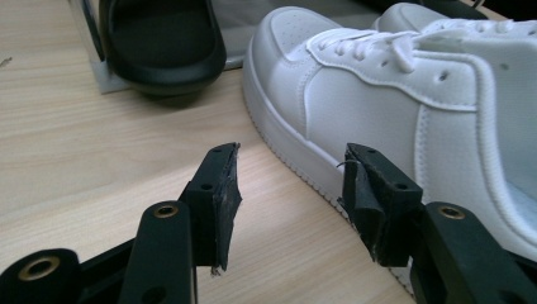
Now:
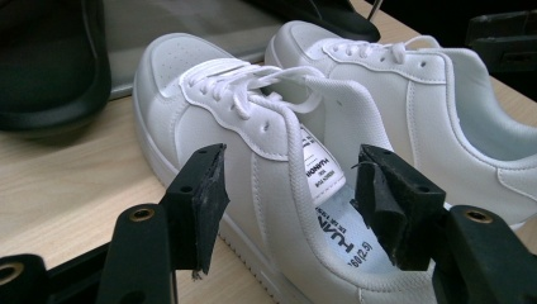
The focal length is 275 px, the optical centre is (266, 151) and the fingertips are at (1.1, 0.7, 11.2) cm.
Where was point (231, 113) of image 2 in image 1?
[383, 69]
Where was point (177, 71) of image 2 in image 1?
[300, 38]
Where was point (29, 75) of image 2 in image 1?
[157, 39]
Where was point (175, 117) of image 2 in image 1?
[304, 79]
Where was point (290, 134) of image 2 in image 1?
[483, 81]
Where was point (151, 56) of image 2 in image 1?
[270, 25]
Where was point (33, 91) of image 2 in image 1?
[162, 52]
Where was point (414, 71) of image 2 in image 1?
out of view
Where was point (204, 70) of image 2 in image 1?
[333, 35]
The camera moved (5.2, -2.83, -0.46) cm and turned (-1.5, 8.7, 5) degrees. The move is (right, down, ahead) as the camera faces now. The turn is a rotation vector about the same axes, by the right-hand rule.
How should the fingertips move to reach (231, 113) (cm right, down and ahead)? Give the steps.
Same point in image 1: (383, 69)
Lens distortion: small
Corrected for the turn = (383, 69) rotated by (1.5, -8.7, -5) degrees = (330, 58)
Disparity in x = 330 - 231 = 99 px
Pixels from centre = 330 - 266 = 64 px
Depth = (focal length * move right - pixels from centre * move ahead) / disparity = (275 * 5.2 - 64 * (-0.46)) / 99 = (1430 - (-29.44)) / 99 = 1459.44 / 99 = 14.7 cm
Right of the camera = (x - centre x) * depth / focal length = (231 - 266) * 14.7 / 275 = -1.9 cm
Down from the camera = (y - centre y) * depth / focal length = (113 - 151) * 14.7 / 275 = -2.0 cm
Offset = (right, down, depth) - fingertips = (-1.9, -2.0, 14.7) - (1.1, 0.7, 11.2) = (-3.0, -2.7, 3.5) cm
Is that point where the fingertips would close? no
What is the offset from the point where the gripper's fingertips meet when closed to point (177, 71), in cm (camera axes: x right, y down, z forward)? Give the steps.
Same point in image 1: (300, 38)
Lens distortion: small
Corrected for the turn = (300, 38) rotated by (1.5, -8.7, -5) degrees = (248, 29)
Disparity in x = 248 - 177 = 71 px
Pixels from centre = 248 - 266 = -18 px
Depth = (focal length * move right - pixels from centre * move ahead) / disparity = (275 * 5.2 - (-18) * (-0.46)) / 71 = (1430 - 8.28) / 71 = 1421.72 / 71 = 20.0 cm
Right of the camera = (x - centre x) * depth / focal length = (177 - 266) * 20.0 / 275 = -6.5 cm
Down from the camera = (y - centre y) * depth / focal length = (71 - 151) * 20.0 / 275 = -5.8 cm
Offset = (right, down, depth) - fingertips = (-6.5, -5.8, 20.0) - (1.1, 0.7, 11.2) = (-7.6, -6.5, 8.8) cm
Is that point where the fingertips would close? no
